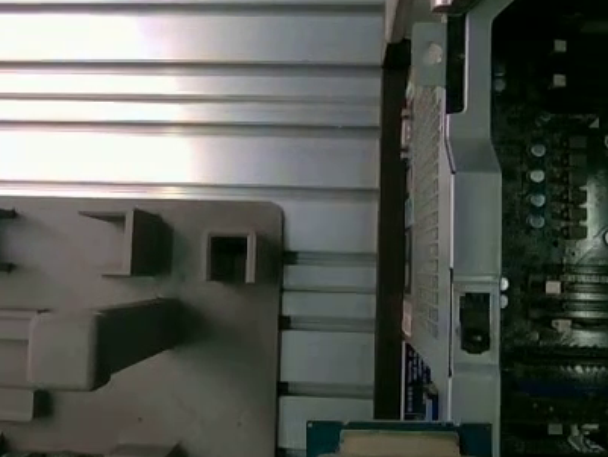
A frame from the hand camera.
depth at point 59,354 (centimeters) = 22.8
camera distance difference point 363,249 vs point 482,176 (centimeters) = 16.8
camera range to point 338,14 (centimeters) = 37.6
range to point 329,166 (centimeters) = 37.1
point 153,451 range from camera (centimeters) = 34.8
